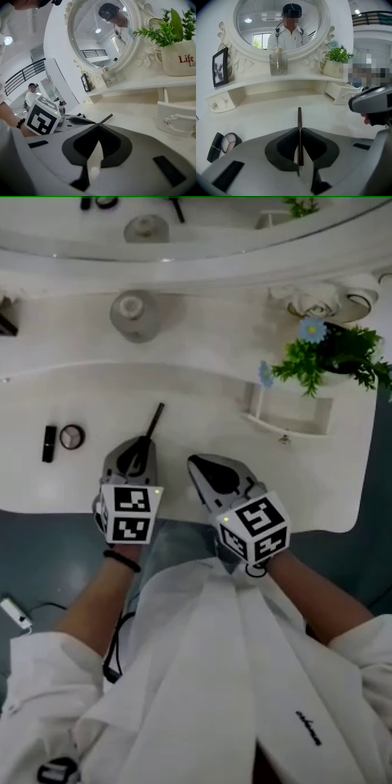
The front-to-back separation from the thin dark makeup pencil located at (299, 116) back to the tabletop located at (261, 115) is 2.2 cm.
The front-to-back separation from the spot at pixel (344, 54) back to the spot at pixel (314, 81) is 15.6 cm.
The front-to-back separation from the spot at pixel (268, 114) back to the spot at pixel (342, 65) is 3.7 cm.
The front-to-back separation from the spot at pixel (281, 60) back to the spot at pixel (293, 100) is 4.9 cm.
